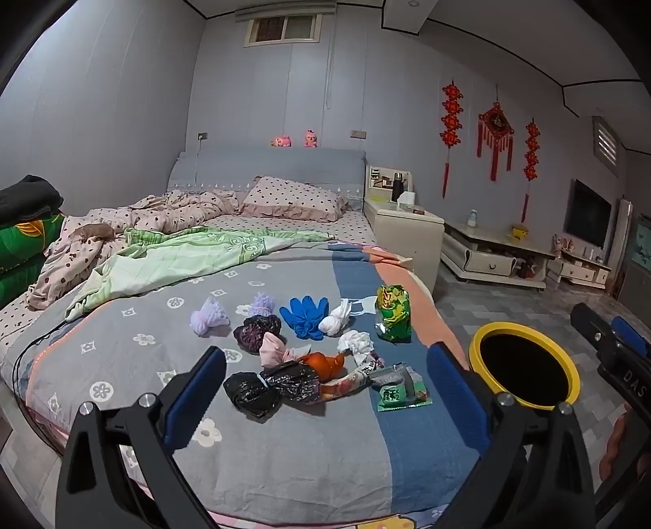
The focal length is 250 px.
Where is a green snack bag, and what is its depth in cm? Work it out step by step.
Location: (393, 313)
Edge pixels: (377, 315), (410, 313)
Apparent span = √((410 − 377)² + (315 − 313)²) = 33 px
Physical span ≈ 6.2 cm
Depth = focal length × physical span ÷ apparent span = 250 × 6.2 ÷ 33 = 47.0 cm
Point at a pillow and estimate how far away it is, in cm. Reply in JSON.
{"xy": [291, 200], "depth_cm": 181.8}
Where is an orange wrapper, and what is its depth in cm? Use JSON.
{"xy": [324, 364], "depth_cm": 34.7}
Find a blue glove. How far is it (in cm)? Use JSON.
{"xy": [305, 315], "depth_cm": 49.7}
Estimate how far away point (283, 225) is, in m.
1.612
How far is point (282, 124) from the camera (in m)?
2.215
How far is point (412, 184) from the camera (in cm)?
216.8
